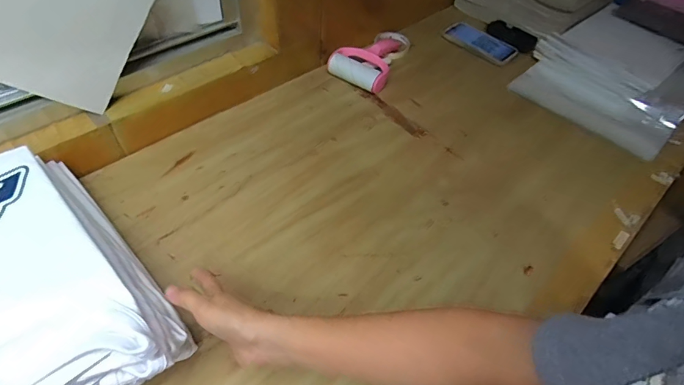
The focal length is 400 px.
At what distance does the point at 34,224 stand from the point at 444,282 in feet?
1.555

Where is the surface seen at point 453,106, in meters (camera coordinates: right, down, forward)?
(0.211, -0.163, 0.750)

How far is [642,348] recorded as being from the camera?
24.3 centimetres

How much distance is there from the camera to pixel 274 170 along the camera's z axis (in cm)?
63.1

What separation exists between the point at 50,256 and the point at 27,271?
0.021 meters

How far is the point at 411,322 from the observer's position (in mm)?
339

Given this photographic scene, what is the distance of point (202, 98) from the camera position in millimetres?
667

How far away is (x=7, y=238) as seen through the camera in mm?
396

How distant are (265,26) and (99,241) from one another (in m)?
0.461

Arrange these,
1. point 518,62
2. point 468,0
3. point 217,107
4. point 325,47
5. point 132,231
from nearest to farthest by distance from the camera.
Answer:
point 132,231
point 217,107
point 325,47
point 518,62
point 468,0

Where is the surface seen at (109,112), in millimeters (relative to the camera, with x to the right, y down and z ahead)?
(-341, -118, 581)

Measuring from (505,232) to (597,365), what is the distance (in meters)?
0.337

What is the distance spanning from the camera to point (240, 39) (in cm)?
70.0

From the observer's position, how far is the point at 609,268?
1.806 ft

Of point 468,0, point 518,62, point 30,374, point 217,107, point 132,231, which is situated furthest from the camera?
point 468,0

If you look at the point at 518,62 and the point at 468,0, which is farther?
the point at 468,0

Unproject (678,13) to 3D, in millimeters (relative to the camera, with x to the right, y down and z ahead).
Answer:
(774, -410, 911)

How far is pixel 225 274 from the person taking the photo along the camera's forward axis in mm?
510

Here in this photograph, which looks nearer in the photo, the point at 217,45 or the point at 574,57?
the point at 217,45

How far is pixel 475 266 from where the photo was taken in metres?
0.540

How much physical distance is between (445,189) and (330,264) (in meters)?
0.219

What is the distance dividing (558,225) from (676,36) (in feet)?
2.177

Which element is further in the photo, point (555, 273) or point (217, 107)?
point (217, 107)
